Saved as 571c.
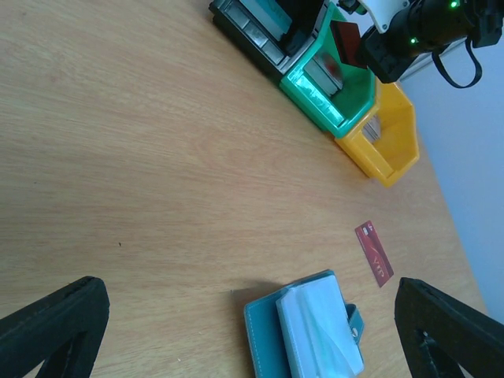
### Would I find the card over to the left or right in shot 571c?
right

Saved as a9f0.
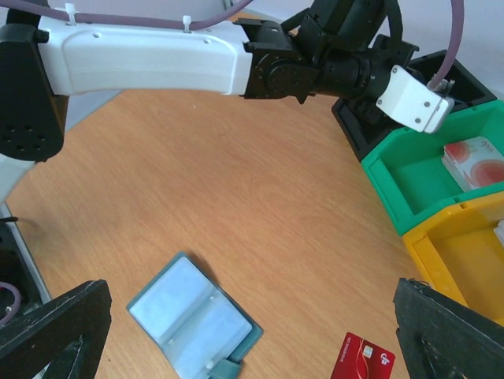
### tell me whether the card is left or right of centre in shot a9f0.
right

